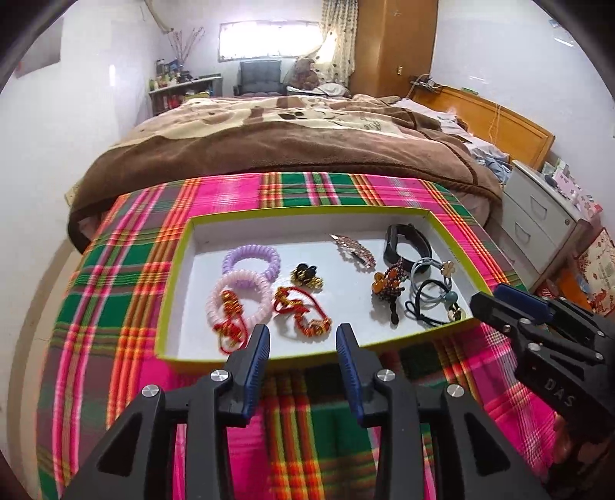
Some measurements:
Report the depth value at the spot at pixel (492, 202).
Options: 0.384 m | 0.733 m
Answer: 0.733 m
How far into the scene is the beaded charm at (388, 289), counting from the camera?
Options: 0.183 m | 0.388 m
Answer: 0.183 m
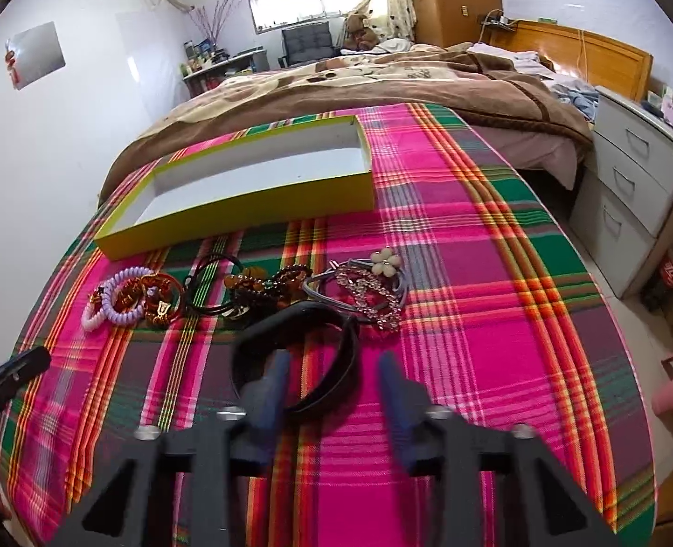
Report the depth value at the black headband at (321, 347).
Options: 0.141 m | 0.067 m
Answer: 0.141 m
How far into the scene is the spot at pixel (258, 208), counting from the camera?
Options: 0.074 m | 0.123 m | 0.204 m | 0.339 m
Answer: 0.204 m
